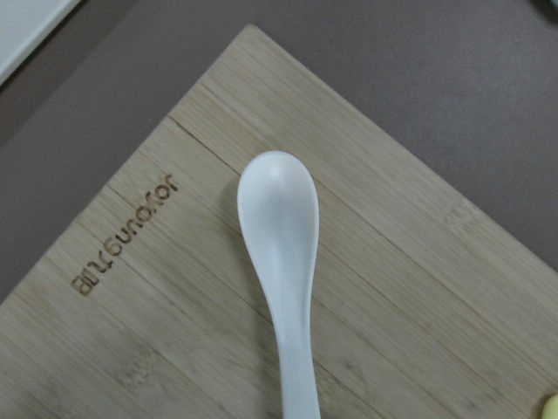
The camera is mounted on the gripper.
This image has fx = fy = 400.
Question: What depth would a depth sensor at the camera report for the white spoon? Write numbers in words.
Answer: seven inches

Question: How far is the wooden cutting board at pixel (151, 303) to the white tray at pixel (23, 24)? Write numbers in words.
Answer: six inches

